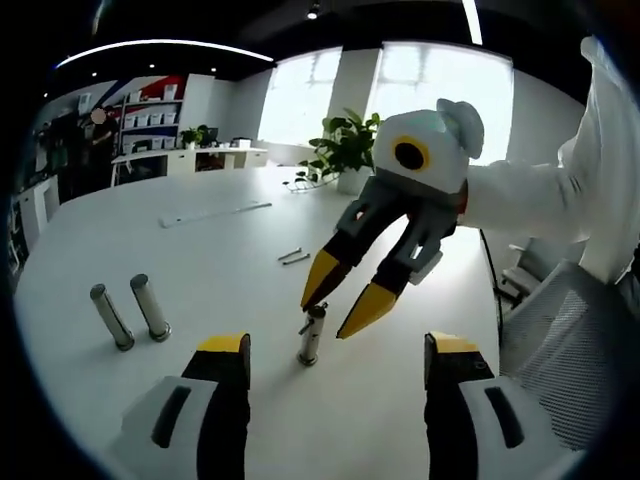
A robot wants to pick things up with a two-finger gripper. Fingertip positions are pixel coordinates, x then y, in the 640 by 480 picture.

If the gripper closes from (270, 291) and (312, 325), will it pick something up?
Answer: No

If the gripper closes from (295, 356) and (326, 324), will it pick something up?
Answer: Yes

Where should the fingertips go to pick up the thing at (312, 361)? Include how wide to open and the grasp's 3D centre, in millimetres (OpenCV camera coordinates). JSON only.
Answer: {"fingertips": [[285, 332], [333, 343]], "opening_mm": 39, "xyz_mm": [-19, 74, 154]}

